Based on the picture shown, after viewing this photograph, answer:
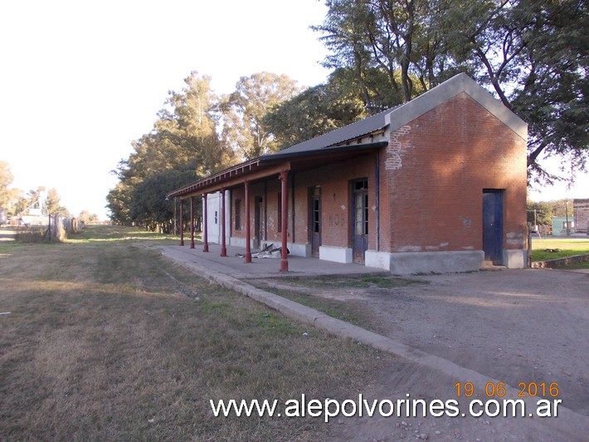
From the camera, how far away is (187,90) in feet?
161

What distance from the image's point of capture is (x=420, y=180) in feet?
39.8

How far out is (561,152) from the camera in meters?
17.7

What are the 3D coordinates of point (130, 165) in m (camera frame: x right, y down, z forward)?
(-23.00, -7.75, 60.06)

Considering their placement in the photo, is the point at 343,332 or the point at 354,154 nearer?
the point at 343,332

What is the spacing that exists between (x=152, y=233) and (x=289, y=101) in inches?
961

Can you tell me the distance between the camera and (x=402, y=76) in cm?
2450

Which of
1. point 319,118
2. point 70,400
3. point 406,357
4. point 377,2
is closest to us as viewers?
point 70,400

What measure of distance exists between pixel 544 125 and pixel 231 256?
1333cm

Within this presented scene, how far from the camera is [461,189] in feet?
41.9

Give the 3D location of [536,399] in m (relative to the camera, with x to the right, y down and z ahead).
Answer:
(1.89, 1.39, 3.34)

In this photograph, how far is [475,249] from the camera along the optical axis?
42.6 feet

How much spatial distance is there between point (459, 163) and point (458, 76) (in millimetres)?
2557

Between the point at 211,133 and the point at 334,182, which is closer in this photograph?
the point at 334,182

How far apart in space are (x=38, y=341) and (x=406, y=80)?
23244 millimetres

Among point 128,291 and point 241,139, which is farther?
point 241,139

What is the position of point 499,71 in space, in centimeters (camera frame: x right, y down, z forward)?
(914, -663, 1905)

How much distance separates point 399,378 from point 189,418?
1.87m

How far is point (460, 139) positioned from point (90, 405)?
1200 centimetres

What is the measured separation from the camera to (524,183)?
13.9 meters

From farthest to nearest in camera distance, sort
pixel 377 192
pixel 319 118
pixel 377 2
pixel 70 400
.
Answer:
pixel 319 118 → pixel 377 2 → pixel 377 192 → pixel 70 400

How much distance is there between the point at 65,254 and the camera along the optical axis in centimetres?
1858

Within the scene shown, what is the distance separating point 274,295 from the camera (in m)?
7.78
